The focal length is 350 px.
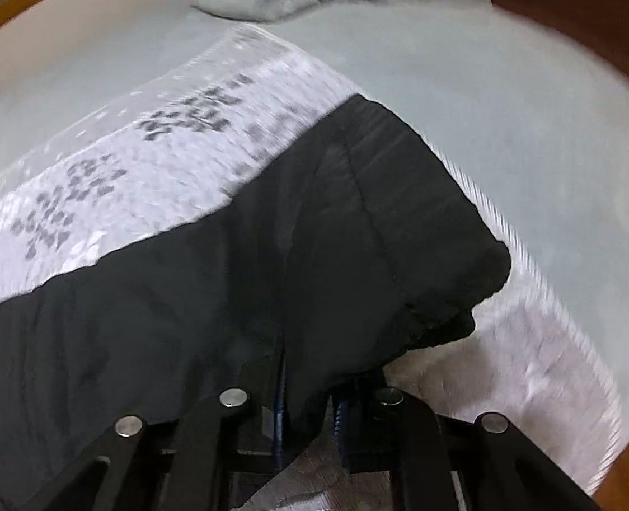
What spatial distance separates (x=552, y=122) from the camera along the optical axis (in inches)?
13.27

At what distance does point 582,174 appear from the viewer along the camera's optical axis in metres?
0.283

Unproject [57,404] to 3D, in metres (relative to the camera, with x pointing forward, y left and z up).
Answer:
(0.153, 0.158, -0.094)

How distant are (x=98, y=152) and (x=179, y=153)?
0.596 feet

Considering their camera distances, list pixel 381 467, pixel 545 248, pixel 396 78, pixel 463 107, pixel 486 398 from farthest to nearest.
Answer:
pixel 396 78
pixel 463 107
pixel 545 248
pixel 486 398
pixel 381 467

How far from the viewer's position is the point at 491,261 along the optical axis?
0.242 feet

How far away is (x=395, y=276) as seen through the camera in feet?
0.266

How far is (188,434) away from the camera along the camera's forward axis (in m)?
0.064

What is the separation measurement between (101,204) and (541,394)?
0.452 meters

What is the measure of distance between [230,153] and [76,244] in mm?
197

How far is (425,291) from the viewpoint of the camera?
7.5cm

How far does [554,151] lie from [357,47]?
1.172 ft

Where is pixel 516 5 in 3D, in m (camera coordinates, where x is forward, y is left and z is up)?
(0.618, -0.551, 0.664)

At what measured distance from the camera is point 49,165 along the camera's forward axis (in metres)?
0.448

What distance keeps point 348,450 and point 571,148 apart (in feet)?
1.367

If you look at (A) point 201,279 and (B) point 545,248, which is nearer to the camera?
(A) point 201,279

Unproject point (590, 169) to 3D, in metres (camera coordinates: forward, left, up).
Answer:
(0.286, -0.313, 0.093)

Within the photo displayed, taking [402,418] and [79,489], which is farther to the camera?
[402,418]

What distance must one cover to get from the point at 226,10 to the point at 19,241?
30.58 inches

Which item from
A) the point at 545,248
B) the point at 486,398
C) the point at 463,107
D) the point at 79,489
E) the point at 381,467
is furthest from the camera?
the point at 463,107

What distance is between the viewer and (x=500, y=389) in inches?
7.29

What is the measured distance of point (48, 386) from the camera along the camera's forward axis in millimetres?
158

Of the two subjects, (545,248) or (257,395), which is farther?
(545,248)
